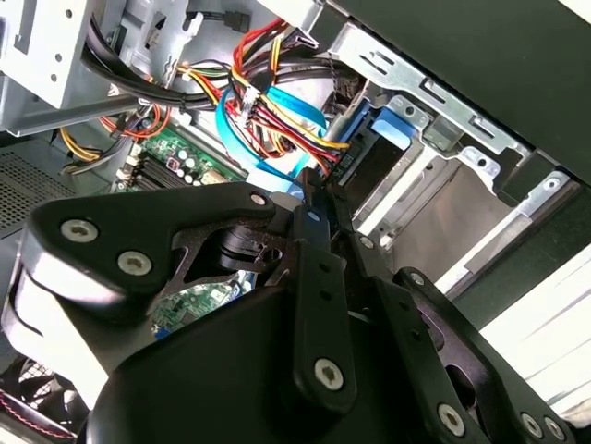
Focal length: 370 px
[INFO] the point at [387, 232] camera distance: 337 millimetres
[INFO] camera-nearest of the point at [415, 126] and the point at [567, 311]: the point at [415, 126]
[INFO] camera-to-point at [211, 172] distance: 327 millimetres
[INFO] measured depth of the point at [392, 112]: 148 millimetres
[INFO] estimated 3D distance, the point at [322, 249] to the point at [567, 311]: 342 millimetres
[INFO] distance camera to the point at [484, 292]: 153 millimetres
